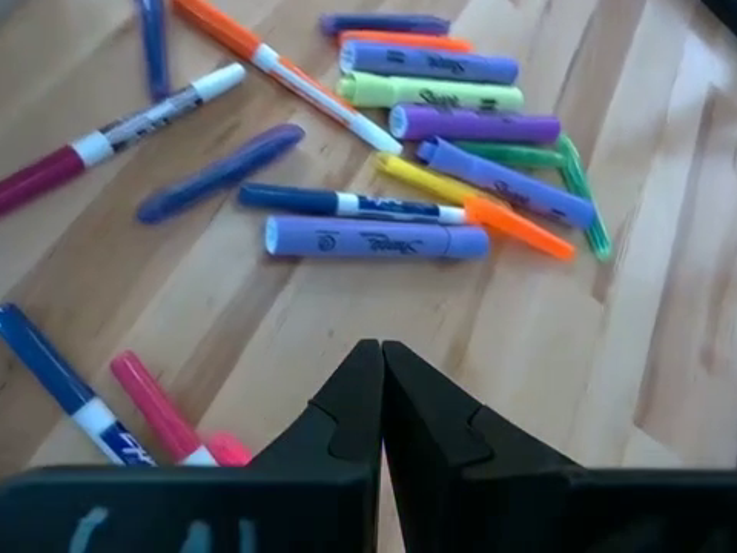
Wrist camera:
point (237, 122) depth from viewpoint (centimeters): 23.8
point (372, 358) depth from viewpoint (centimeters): 9.4
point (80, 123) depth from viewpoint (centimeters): 20.5
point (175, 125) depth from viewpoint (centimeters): 22.4
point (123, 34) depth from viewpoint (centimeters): 22.4
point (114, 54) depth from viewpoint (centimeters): 21.9
